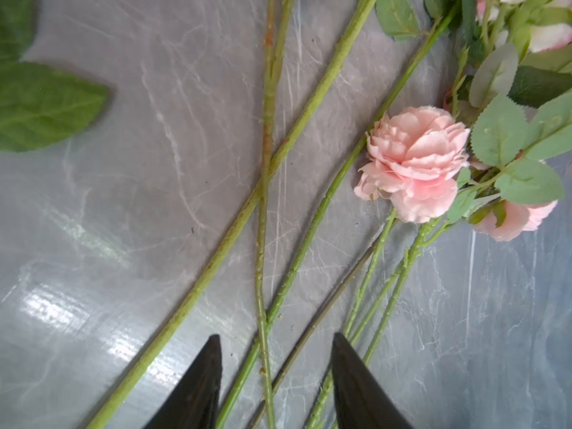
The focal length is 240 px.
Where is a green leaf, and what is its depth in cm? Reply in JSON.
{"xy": [34, 104], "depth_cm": 9.8}
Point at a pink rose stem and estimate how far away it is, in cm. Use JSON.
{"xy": [137, 368], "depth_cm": 13.2}
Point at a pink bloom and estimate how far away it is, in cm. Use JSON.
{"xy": [415, 142], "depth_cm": 14.0}
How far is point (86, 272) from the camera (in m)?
0.120
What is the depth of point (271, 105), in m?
0.140
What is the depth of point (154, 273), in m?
0.132
